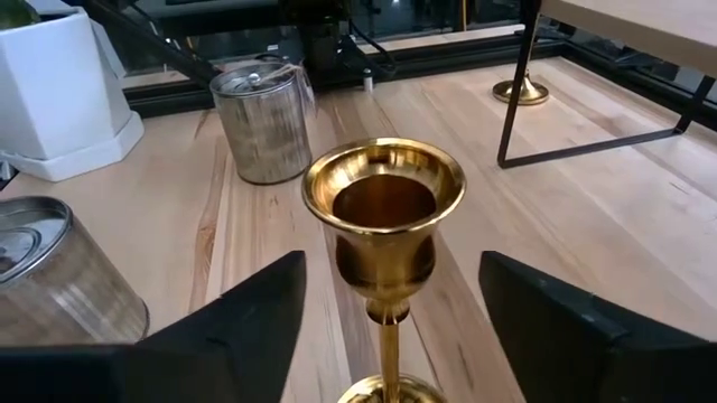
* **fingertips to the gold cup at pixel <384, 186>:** 3.1 cm.
